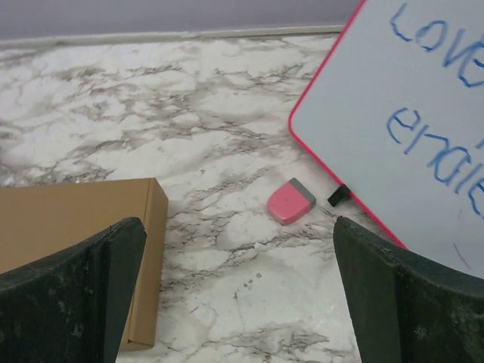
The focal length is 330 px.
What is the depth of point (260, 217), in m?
0.424
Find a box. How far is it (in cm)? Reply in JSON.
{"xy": [5, 226], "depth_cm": 37.7}
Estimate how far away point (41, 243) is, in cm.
36.3
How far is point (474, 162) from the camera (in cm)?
31.0
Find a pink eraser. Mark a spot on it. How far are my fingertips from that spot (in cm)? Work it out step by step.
Where the fingertips would meet: at (237, 225), depth ≈ 14.9 cm
Pink eraser: at (293, 200), depth ≈ 40.9 cm
Forward = object depth − fingertip depth = 40.9 − 14.9 = 26.0 cm
Right of the fingertips ≈ 5.9 cm
Down from the fingertips ≈ 0.3 cm
Straight-line distance = √(forward² + right² + down²) = √(26.0² + 5.9² + 0.3²) = 26.7 cm
